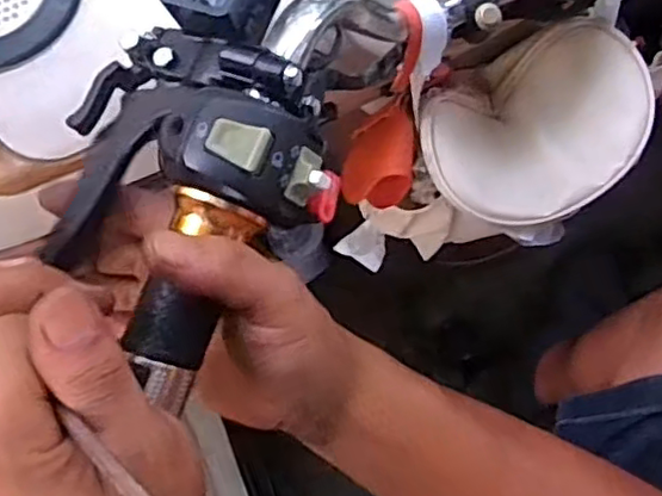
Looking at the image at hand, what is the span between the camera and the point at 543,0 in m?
0.509

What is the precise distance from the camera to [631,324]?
0.584m

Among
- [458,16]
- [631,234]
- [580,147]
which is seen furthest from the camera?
[631,234]

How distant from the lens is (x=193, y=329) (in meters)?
0.326

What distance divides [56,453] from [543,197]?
391 millimetres

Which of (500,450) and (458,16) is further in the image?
(458,16)

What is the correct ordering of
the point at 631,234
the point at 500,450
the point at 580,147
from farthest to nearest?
the point at 631,234 > the point at 580,147 > the point at 500,450

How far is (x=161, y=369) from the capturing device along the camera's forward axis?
0.319 m

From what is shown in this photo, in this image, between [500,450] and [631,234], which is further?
[631,234]

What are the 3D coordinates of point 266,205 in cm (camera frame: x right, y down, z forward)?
(-2.5, -1.9, 32.1)

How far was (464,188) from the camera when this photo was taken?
540 mm

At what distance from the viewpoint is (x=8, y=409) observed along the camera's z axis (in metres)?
0.252

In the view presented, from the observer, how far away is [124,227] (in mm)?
383

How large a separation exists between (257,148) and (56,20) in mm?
241

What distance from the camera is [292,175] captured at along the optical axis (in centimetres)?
32.1

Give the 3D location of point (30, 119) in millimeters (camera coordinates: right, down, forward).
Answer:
(-176, -79, 477)

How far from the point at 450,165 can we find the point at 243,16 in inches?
9.61

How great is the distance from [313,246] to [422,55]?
19.74 inches

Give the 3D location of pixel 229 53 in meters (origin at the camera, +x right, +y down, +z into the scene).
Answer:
(-0.042, -0.087, 0.330)

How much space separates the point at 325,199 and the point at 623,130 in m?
0.293

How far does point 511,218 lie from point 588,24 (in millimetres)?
166

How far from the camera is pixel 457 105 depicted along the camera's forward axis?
0.577 meters
